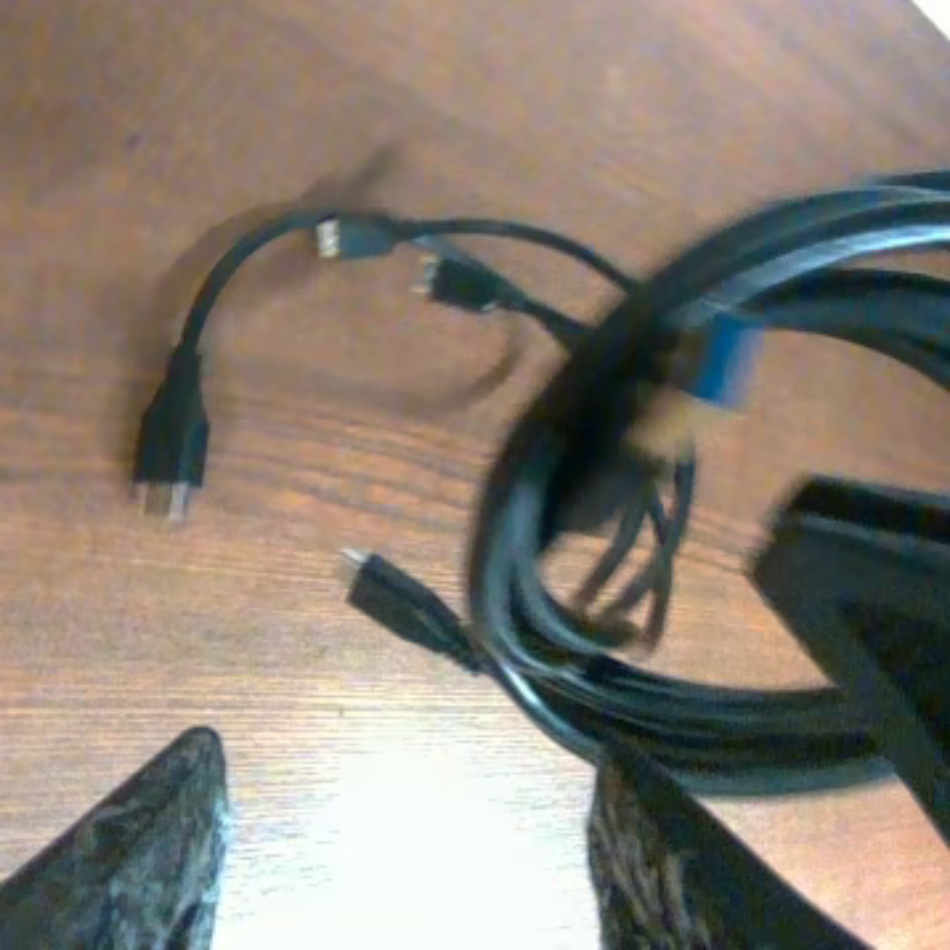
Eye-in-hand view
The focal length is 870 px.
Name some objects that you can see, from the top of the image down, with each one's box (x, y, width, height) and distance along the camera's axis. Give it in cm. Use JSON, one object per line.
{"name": "black USB connector", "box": [316, 215, 87, 45], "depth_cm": 30.9}
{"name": "black USB connector", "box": [417, 257, 106, 56], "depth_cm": 34.2}
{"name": "black USB connector", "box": [133, 345, 77, 175], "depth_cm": 26.9}

